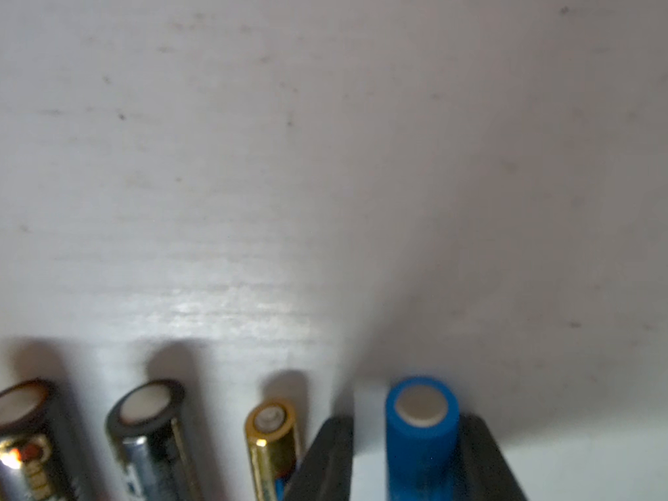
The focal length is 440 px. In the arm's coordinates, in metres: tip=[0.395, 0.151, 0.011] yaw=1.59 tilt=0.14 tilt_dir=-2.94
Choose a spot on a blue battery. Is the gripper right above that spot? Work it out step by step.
Blue battery: pixel (420, 472)
Going straight down, the gripper lands at: (395, 442)
Gap right in the picture ≈ 0.005 m
Gap up in the picture ≈ 0.006 m (measured parallel to the ground, though from here the point appears below the landing spot)
Picture right, in the arm's axes = (cos(yaw), sin(yaw)) = (cos(1.59), sin(1.59)) = (-0.019, 1.000)
Picture up, in the arm's axes = (-sin(yaw), cos(yaw)) = (-1.000, -0.019)
Move = gap right * picture right + gap up * picture up = 0.005 * (-0.019, 1.000) + 0.006 * (-1.000, -0.019) = (-0.006, 0.005) m
New position = tip + move = (0.395, 0.151) + (-0.006, 0.005) = (0.389, 0.156) m
Length of the move = sqrt((-0.006)^2 + 0.005^2) = 0.008 m
Lined up (within 0.02 m)? 0.008 < 0.02, so yes
